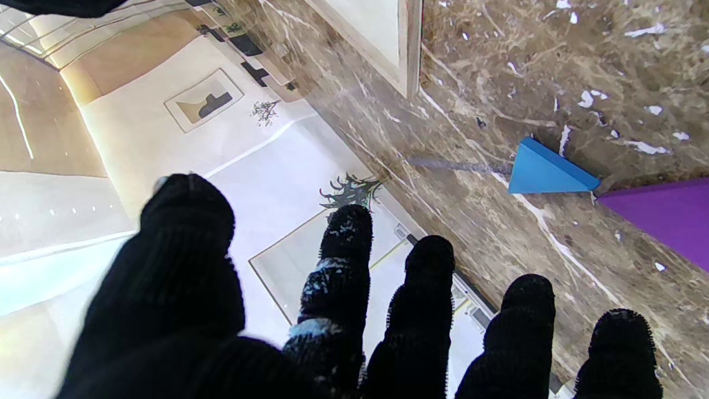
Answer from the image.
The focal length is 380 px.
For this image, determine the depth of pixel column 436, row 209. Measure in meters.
0.395 meters
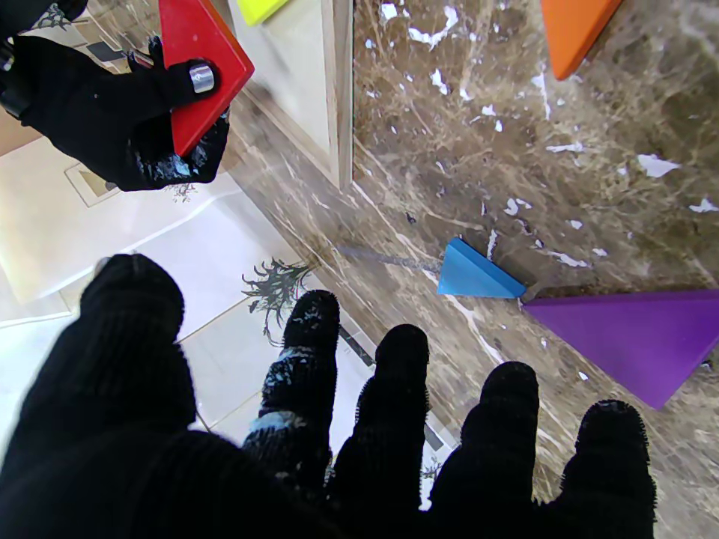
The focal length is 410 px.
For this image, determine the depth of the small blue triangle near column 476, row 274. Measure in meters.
0.216 meters
